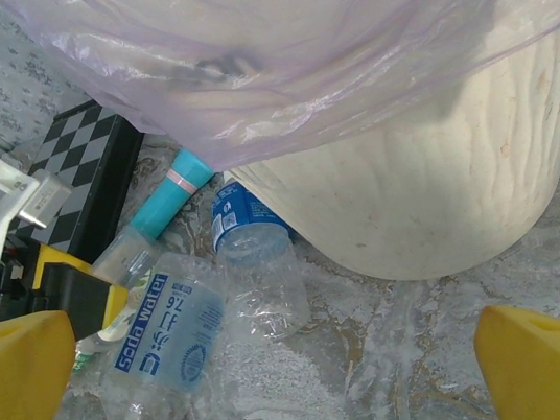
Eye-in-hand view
lateral offset of the blue-capped bottle at column 267, row 305 from the gripper fingers? Roughly is fine. Tell me briefly.
Maybe 3 mm to the left.
Would a 100 mm advance of the TCP along its approach vector fall short of the blue-capped bottle at column 267, row 305? (yes/no)
Yes
